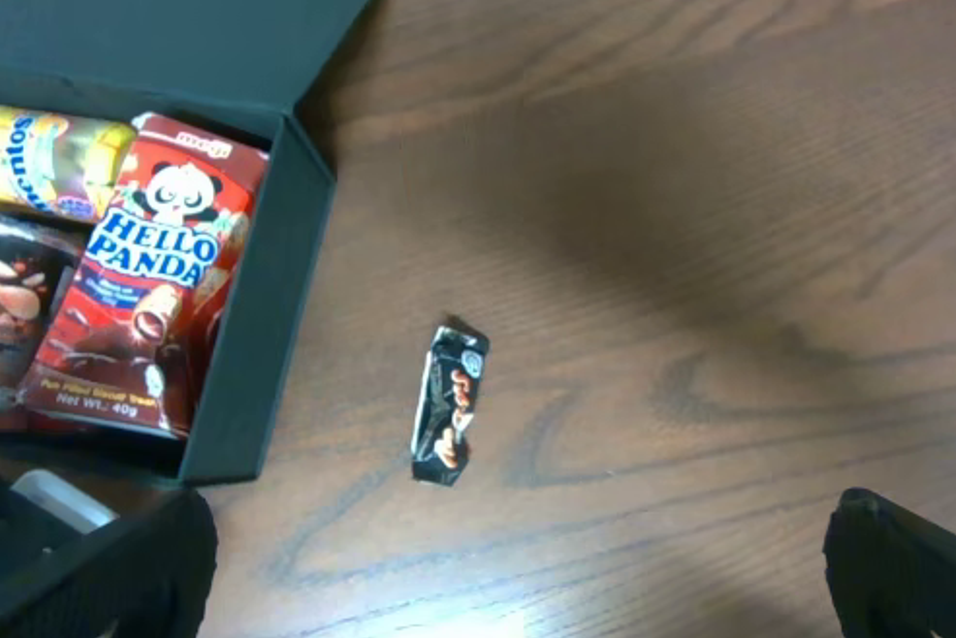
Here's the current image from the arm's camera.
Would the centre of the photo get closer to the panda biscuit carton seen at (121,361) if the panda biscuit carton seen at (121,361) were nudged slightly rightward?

yes

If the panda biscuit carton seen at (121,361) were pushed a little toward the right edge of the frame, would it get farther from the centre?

no

